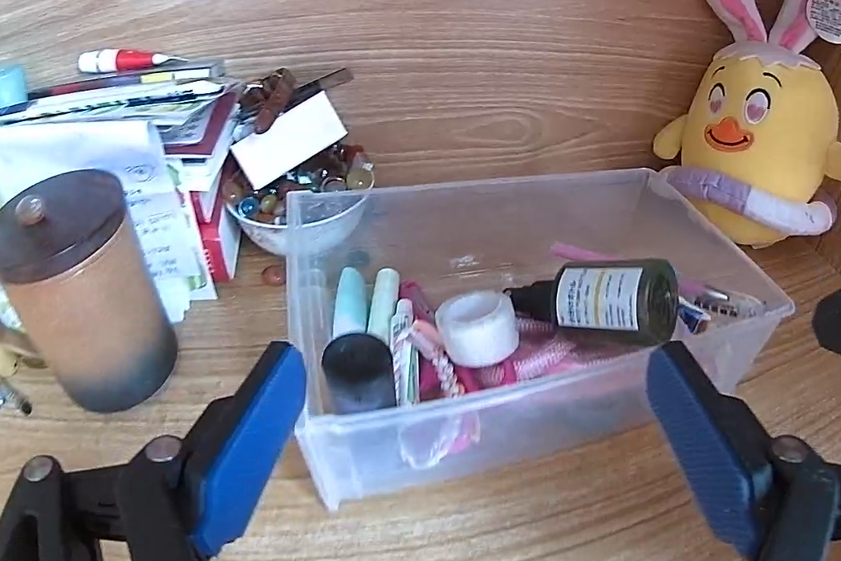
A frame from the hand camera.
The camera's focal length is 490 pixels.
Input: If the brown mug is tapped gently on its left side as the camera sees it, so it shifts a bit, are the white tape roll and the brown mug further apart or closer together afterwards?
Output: closer together
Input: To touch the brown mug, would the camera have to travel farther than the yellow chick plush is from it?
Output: no
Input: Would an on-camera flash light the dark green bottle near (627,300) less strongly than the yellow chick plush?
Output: no
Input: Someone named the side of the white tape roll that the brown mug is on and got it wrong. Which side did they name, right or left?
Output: right
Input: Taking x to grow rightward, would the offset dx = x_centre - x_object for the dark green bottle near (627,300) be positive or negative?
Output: negative
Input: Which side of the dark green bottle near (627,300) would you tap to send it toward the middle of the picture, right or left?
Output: right
